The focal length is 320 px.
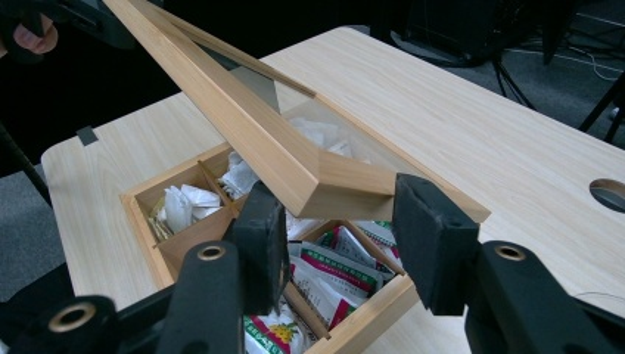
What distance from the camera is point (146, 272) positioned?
12.91 inches

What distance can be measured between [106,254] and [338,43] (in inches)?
20.80

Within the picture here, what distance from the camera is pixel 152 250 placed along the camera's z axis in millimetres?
259

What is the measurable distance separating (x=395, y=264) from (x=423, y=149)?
0.226 metres

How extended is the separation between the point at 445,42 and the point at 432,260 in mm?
1910

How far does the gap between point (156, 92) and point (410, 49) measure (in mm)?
1377

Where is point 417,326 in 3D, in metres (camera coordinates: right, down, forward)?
(0.092, 0.131, 0.277)

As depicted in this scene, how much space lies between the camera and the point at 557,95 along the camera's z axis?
1.486m

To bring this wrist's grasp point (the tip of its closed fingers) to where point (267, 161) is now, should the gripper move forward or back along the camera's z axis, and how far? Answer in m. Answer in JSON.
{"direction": "back", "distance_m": 0.026}

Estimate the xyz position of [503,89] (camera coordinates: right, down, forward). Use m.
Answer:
(0.925, -0.421, 1.537)

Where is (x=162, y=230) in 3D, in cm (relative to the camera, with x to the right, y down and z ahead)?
(-13.5, 4.9, 28.9)

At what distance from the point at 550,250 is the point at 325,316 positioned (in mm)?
244

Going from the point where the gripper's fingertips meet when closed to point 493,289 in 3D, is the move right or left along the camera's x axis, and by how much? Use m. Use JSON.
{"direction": "right", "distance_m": 0.025}

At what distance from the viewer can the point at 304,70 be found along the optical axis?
0.572 metres

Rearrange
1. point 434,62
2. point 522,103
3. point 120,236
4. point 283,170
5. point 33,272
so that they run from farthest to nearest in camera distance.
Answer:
point 434,62 > point 522,103 > point 33,272 > point 120,236 > point 283,170

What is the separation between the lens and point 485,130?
441 millimetres

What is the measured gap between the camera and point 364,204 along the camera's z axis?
0.096 meters

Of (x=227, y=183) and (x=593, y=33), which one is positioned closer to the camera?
(x=227, y=183)

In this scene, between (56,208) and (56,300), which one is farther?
(56,208)

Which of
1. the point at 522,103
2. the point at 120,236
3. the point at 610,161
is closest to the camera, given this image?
the point at 120,236

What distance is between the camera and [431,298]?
75 mm

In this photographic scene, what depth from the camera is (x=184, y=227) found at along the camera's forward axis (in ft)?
0.939

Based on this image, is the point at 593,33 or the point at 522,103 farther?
the point at 593,33

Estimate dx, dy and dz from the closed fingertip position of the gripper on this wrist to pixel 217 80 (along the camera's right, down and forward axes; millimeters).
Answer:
(-43, -42, 4)

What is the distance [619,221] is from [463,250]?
0.393 metres

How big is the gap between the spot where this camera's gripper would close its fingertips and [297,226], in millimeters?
162

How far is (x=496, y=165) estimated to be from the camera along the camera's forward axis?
1.299 feet
